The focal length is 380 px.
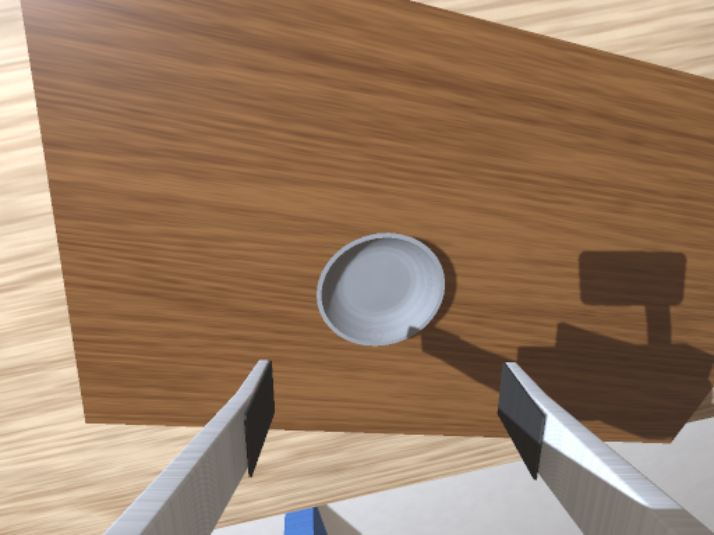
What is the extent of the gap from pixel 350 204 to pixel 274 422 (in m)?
0.194

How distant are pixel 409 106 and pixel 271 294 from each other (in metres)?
0.148

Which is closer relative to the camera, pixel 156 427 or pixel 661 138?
pixel 661 138

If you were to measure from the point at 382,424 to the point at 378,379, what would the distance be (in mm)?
51

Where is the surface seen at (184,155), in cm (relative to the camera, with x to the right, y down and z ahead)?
(-9.7, -6.3, 21.4)

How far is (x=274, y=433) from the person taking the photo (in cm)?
32.0

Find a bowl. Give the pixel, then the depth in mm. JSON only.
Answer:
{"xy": [381, 289], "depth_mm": 263}

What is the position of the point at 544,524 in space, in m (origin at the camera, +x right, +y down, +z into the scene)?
(0.837, 1.148, 1.699)

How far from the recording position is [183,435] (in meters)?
0.308

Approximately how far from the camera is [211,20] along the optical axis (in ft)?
0.617

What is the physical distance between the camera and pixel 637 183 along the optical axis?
0.255 meters

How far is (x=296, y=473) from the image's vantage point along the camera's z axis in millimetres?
345

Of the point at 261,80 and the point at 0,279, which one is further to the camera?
the point at 0,279

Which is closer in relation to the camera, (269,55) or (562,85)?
(269,55)

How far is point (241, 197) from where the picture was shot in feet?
0.749

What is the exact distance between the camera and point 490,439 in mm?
356

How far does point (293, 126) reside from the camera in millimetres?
214

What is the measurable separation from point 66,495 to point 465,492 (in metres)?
1.548
